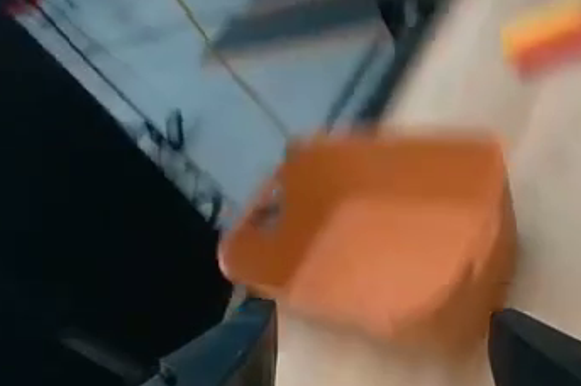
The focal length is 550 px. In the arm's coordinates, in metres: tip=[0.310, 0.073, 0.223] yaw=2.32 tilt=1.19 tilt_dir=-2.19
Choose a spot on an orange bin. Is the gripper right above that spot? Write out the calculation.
Orange bin: pixel (375, 246)
Spot straight below the gripper: below the picture
Error right in the picture ≈ -0.090 m
Error up in the picture ≈ 0.256 m
Picture right, in the arm's axes = (cos(yaw), sin(yaw)) = (cos(2.32), sin(2.32)) = (-0.681, 0.732)
Picture up, in the arm's axes = (-sin(yaw), cos(yaw)) = (-0.732, -0.681)
Move = error right × picture right + error up × picture up = -0.090 × (-0.681, 0.732) + 0.256 × (-0.732, -0.681) = (-0.126, -0.240) m
Target = tip + move = (0.310, 0.073) + (-0.126, -0.240) = (0.184, -0.167) m
Distance to move = √((-0.126)² + (-0.240)²) = 0.271 m
Lined up (within 0.02 m)? 0.271 ≥ 0.02, so no
